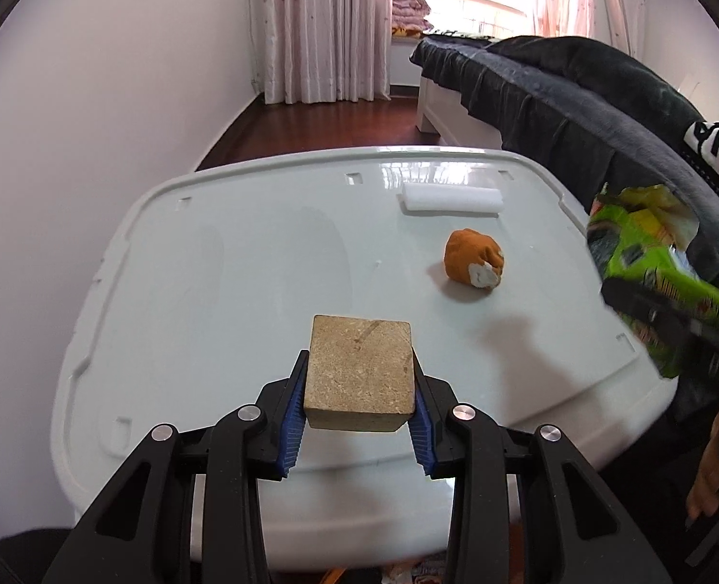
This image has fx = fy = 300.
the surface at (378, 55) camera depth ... 143 cm
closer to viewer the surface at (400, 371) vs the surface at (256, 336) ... The surface at (400, 371)
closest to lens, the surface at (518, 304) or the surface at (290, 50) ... The surface at (518, 304)
